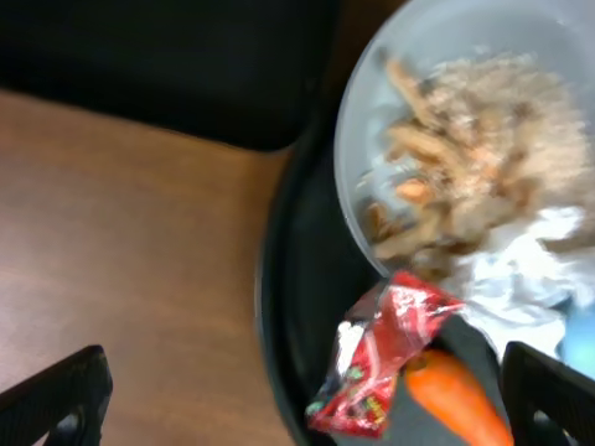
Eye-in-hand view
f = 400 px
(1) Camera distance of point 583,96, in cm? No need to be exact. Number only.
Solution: 22
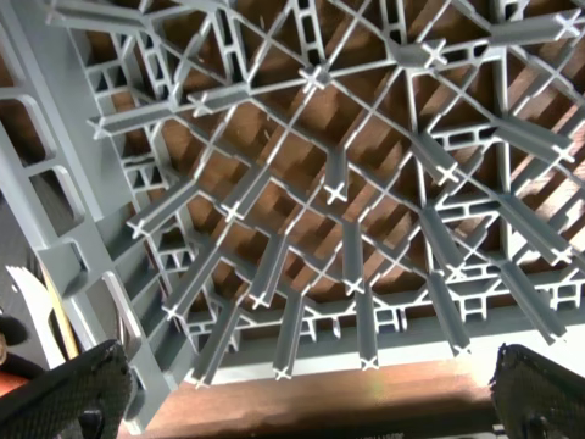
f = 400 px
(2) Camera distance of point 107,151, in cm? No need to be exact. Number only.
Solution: 27
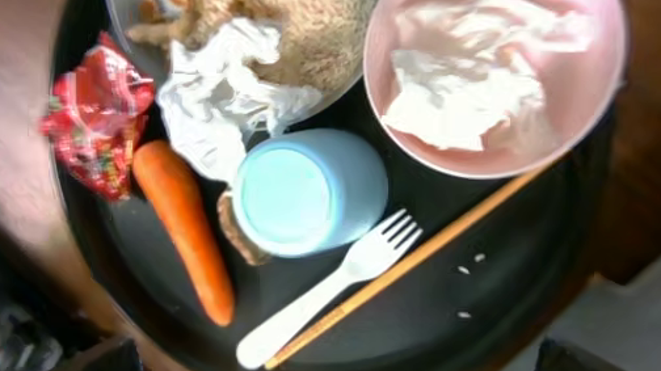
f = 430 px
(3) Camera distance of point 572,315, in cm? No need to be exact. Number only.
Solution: 24
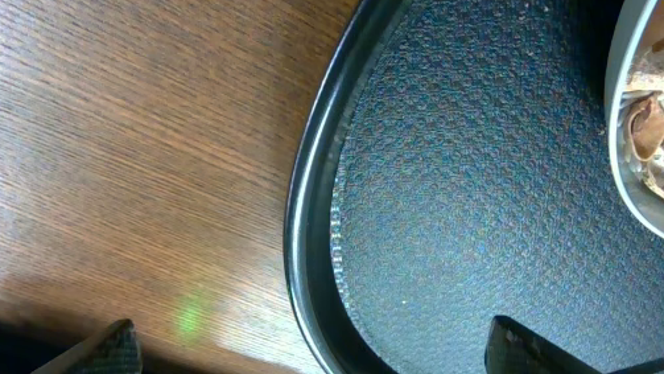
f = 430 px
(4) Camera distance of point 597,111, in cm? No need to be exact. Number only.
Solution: 14
